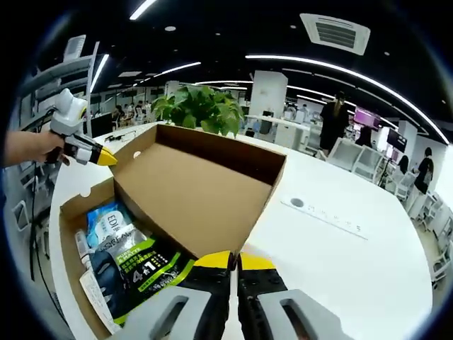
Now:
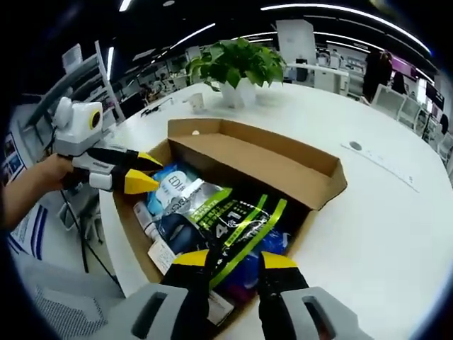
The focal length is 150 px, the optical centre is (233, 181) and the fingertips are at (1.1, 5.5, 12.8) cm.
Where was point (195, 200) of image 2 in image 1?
[123, 243]
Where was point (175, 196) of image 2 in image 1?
[110, 234]
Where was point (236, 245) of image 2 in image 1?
[146, 292]
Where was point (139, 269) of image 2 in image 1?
[75, 294]
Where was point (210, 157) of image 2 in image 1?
[140, 208]
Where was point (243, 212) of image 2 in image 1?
[158, 265]
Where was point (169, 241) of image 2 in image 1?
[97, 274]
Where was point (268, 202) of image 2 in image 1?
[180, 260]
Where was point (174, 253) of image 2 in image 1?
[99, 286]
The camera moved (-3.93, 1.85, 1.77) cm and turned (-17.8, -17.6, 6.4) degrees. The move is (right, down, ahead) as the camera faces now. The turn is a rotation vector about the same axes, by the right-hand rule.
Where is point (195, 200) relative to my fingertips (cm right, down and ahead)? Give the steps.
In image 1: (123, 243)
Lens distortion: too large to triangulate
Depth ≈ 20.4 cm
Right of the camera ≈ -5.3 cm
Down from the camera ≈ 2.7 cm
From the fingertips = (right, down, depth) - fingertips = (-5.3, 2.7, 20.4) - (1.1, 5.5, 12.8) = (-6.4, -2.8, 7.6) cm
Would the fingertips close on that exact spot? no
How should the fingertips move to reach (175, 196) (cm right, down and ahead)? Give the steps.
In image 1: (110, 234)
Lens distortion: too large to triangulate
Depth ≈ 24.0 cm
Right of the camera ≈ -9.8 cm
Down from the camera ≈ 2.5 cm
From the fingertips = (right, down, depth) - fingertips = (-9.8, 2.5, 24.0) - (1.1, 5.5, 12.8) = (-10.9, -3.0, 11.2) cm
Would the fingertips close on that exact spot? no
